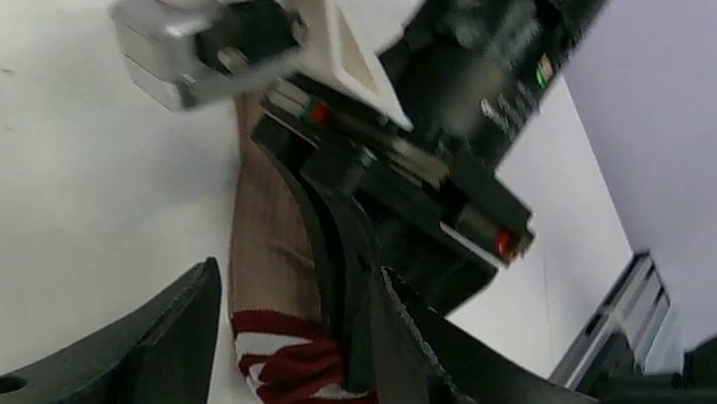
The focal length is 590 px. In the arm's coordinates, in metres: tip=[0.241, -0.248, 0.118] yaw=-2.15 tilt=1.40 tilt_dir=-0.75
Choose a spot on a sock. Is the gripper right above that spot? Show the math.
Sock: pixel (291, 362)
Going straight down, the gripper lands at: (101, 342)
Gap right in the picture ~ 0.065 m
Gap up in the picture ~ -0.002 m
Picture right, in the arm's axes = (cos(yaw), sin(yaw)) = (cos(-2.15), sin(-2.15)) = (-0.547, -0.837)
Picture up, in the arm's axes = (-sin(yaw), cos(yaw)) = (0.837, -0.547)
Move = gap right * picture right + gap up * picture up = 0.065 * (-0.547, -0.837) + (-0.002) * (0.837, -0.547) = (-0.037, -0.053) m
New position = tip + move = (0.241, -0.248) + (-0.037, -0.053) = (0.204, -0.301) m
Length of the move = sqrt((-0.037)**2 + (-0.053)**2) = 0.065 m
Lined up (within 0.02 m)? 0.065 >= 0.02, so no
